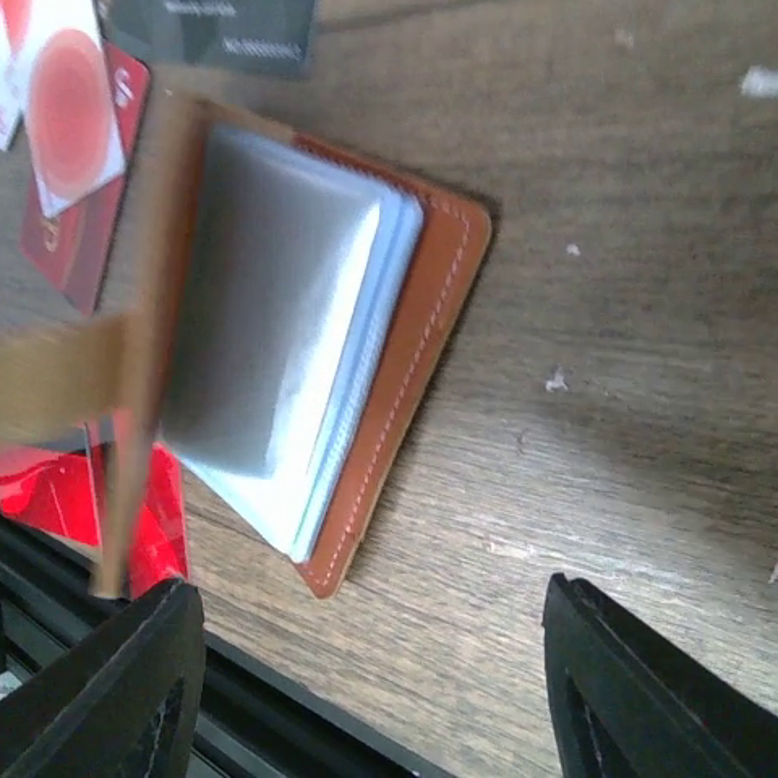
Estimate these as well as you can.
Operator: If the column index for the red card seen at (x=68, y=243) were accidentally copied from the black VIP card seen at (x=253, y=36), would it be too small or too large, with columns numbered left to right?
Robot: Too large.
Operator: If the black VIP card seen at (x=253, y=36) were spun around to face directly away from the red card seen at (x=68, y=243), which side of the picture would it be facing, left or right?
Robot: Right.
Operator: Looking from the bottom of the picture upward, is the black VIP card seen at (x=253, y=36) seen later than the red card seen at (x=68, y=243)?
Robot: Yes.
